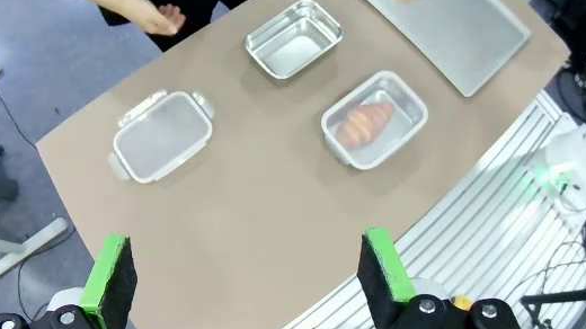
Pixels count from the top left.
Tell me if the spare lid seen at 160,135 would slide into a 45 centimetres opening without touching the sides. Yes
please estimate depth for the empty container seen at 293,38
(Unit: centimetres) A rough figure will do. 87 centimetres
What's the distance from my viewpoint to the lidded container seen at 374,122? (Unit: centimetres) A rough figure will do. 78 centimetres
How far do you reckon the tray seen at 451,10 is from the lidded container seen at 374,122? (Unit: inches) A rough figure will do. 15 inches
